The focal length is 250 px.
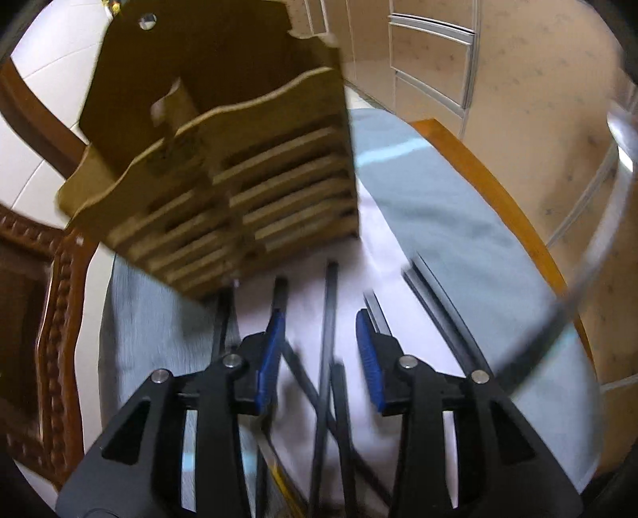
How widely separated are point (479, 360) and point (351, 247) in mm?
119

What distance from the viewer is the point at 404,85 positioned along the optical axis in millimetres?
724

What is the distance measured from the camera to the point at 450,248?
157 mm

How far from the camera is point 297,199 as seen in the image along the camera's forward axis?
127 mm

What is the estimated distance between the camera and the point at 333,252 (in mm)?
176

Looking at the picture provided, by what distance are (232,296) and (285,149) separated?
0.394ft

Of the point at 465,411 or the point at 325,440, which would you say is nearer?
the point at 465,411

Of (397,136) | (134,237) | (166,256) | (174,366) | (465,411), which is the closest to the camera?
(465,411)

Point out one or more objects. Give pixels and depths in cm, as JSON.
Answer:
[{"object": "bamboo utensil holder", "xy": [223, 187], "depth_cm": 10.2}, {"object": "grey-and-white cloth", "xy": [459, 223], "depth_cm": 16.3}]

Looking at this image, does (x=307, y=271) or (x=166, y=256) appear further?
(x=307, y=271)

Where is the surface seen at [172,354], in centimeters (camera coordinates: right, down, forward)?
(-11.8, 8.2, 15.8)

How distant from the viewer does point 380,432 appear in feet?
0.360

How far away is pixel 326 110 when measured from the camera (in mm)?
88

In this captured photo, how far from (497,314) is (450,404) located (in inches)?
3.87

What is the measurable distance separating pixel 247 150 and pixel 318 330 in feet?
0.371

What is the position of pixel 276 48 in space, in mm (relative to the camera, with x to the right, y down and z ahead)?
(-24, -112, 98)

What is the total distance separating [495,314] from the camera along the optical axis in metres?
0.126

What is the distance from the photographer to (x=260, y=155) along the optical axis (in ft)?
0.319
